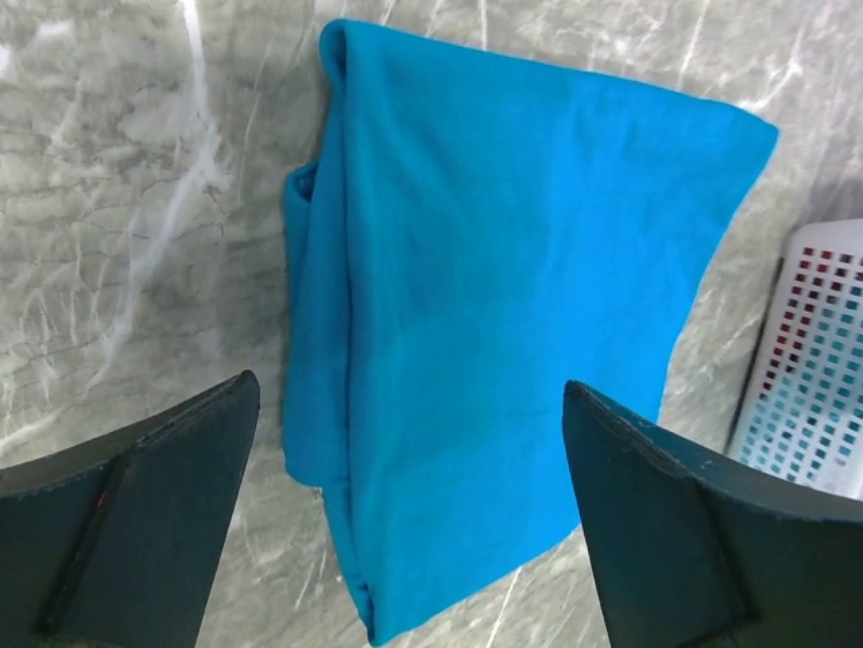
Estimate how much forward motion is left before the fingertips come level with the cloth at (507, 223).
about 78 mm
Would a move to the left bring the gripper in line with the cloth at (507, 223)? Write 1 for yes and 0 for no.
0
